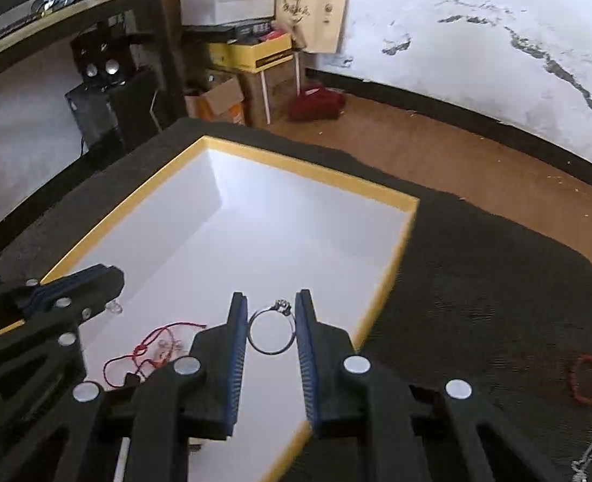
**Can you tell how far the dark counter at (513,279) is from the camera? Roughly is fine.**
About 33 centimeters from the camera.

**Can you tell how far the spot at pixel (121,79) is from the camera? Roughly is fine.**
About 89 centimeters from the camera.

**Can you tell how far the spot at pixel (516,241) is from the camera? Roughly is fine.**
About 37 centimeters from the camera.

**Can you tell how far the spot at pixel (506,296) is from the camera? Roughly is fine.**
About 32 centimeters from the camera.

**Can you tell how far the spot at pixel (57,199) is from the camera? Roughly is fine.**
About 116 centimeters from the camera.

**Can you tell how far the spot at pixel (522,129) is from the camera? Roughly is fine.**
About 117 centimeters from the camera.

